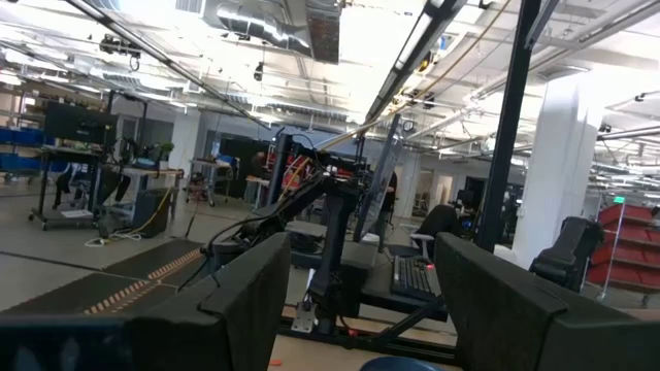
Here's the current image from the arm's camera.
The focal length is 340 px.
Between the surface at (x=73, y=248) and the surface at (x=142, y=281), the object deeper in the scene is the surface at (x=73, y=248).
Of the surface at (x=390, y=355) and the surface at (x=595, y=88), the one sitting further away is the surface at (x=595, y=88).
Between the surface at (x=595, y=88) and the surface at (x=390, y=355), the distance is 425 cm.
